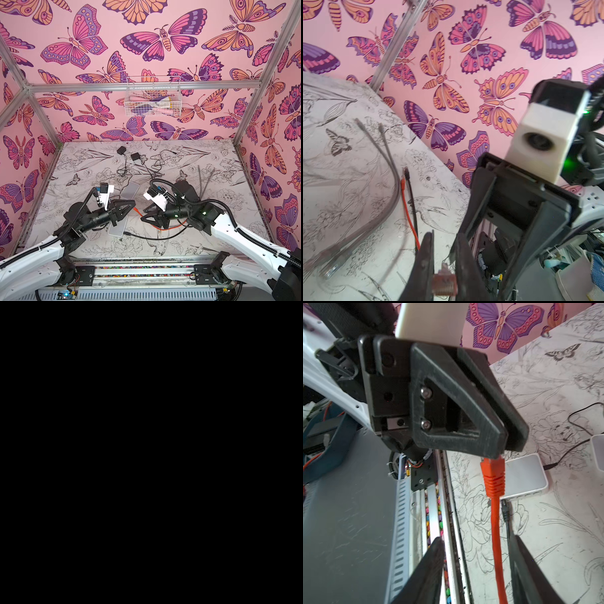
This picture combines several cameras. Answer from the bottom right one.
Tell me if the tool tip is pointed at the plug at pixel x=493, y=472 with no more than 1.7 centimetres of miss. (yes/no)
No.
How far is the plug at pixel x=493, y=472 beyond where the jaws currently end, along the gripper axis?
The plug at pixel x=493, y=472: 2.0 centimetres.
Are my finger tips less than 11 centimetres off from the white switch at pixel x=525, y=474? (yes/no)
No.
